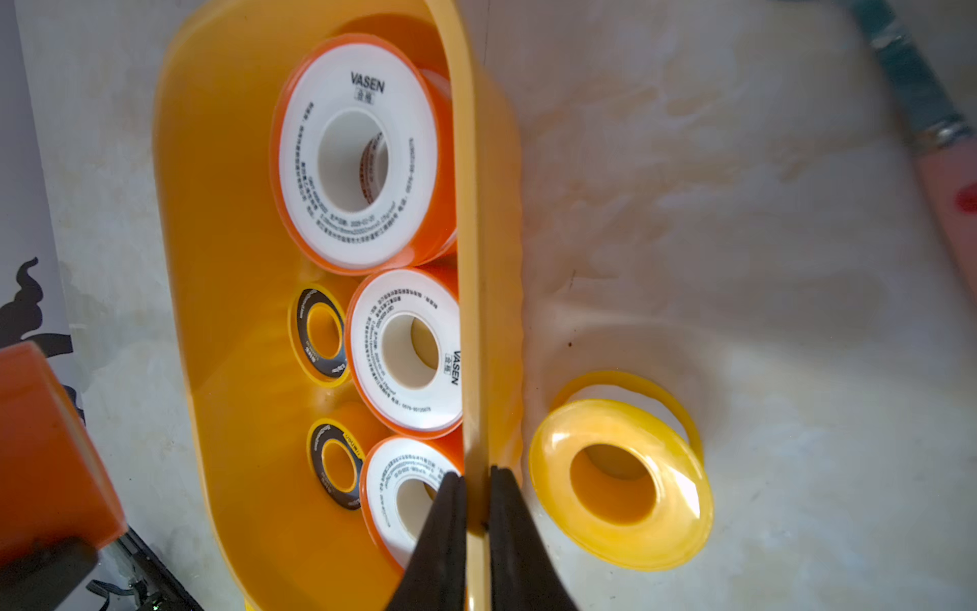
The tool-frame vertical offset from the gripper line to the orange-rimmed white spool at pixel 361,136 comes out to 8.0 cm up.
The yellow spool at pixel 636,516 is located 6.2 cm from the end effector's fingertips.
The fingertips would draw level with the orange-rimmed white spool at pixel 361,136 after a forward move of 7.9 cm.
Measured sideways from the fingers, the position of the orange-rimmed white spool at pixel 361,136 is 4.6 cm to the left.
